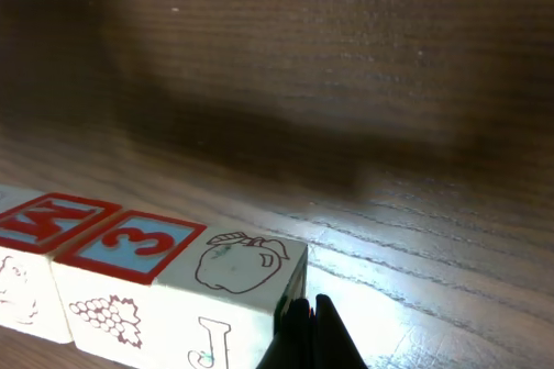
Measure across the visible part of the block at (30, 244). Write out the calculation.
Physical span ~ 4.5 cm
Edges: (1, 324), (50, 193)
Span in the image = sqrt((50 - 1)**2 + (324 - 193)**2) = 140 px
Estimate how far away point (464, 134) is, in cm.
12.3
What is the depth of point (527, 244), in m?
0.122
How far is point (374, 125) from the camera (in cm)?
13.3
